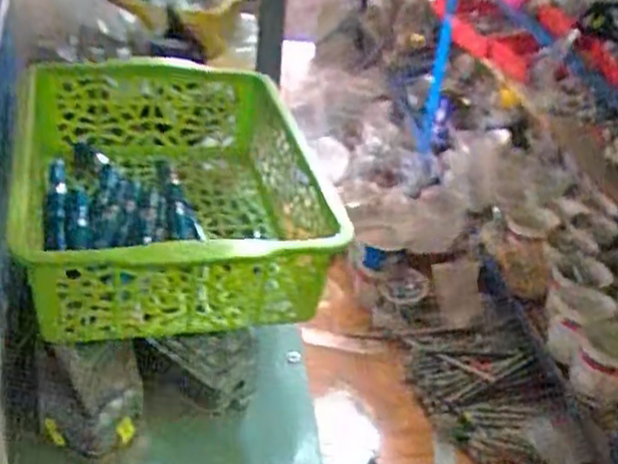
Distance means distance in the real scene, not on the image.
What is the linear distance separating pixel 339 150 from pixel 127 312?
2.175 meters

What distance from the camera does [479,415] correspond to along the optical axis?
5.025 ft

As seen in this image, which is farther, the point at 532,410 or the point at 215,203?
the point at 532,410

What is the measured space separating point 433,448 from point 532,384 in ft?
0.859

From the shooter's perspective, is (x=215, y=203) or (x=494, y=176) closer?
(x=215, y=203)

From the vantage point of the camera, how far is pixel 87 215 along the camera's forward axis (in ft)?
1.823

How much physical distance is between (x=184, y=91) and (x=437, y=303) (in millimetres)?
1233

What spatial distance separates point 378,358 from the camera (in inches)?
66.76

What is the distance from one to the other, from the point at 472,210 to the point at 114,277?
1.519 metres

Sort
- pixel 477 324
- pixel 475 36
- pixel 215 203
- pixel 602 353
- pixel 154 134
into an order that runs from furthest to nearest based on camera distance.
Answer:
pixel 475 36 → pixel 477 324 → pixel 602 353 → pixel 154 134 → pixel 215 203

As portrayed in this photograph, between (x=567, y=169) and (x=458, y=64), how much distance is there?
799 mm

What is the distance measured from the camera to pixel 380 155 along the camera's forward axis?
2.405 metres

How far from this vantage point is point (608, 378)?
1408mm

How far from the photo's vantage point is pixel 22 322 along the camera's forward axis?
46.8 cm

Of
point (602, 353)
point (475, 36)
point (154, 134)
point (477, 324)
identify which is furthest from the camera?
point (475, 36)

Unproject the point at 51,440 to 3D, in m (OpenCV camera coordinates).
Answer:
(-0.175, 0.142, 0.498)

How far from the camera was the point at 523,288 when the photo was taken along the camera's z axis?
5.699 ft

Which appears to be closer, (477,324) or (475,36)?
(477,324)

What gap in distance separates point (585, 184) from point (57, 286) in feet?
6.112

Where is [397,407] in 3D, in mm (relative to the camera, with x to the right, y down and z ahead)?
(192, 381, 1570)

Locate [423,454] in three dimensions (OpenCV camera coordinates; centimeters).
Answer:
(23.5, 45.7, 148.5)

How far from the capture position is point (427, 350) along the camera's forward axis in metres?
1.686

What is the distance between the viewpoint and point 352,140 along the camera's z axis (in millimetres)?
2484
